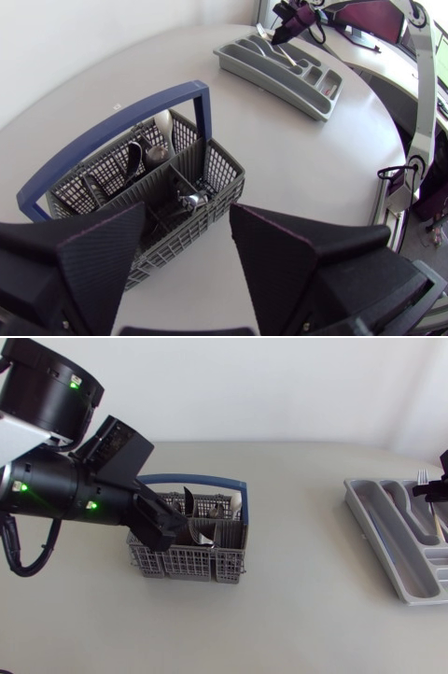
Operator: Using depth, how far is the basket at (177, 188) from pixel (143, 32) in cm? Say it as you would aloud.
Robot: Sixty-nine centimetres
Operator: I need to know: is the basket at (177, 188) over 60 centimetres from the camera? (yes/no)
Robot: No
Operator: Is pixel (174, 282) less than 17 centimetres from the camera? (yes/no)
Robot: No
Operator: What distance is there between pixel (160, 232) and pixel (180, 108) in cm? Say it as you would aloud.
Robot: Thirty centimetres
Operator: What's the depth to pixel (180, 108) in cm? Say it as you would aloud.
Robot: Forty-six centimetres
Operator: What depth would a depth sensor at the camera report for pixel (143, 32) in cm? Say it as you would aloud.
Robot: Sixty-four centimetres
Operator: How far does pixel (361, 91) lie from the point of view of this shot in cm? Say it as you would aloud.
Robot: Sixty-three centimetres
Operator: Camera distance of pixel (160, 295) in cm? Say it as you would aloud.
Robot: Twenty-six centimetres
